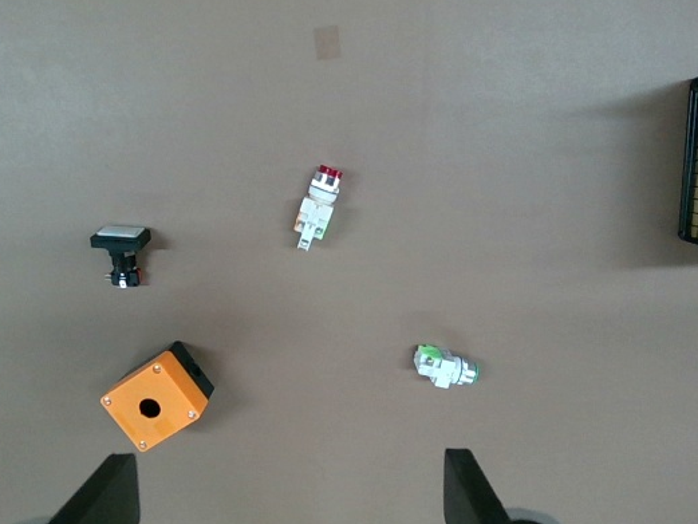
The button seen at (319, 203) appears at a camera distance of 496 mm.
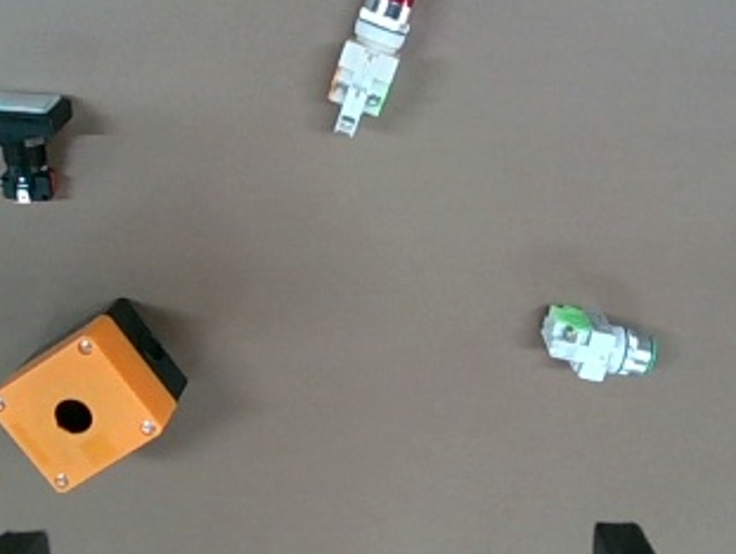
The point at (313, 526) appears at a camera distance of 617 mm.
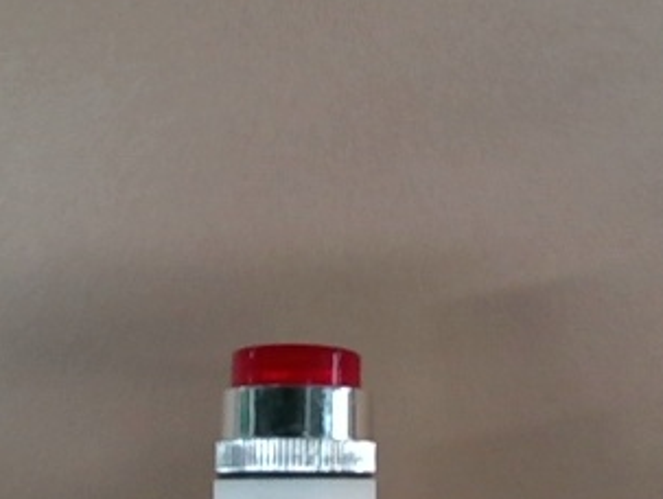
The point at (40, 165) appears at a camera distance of 217 mm.
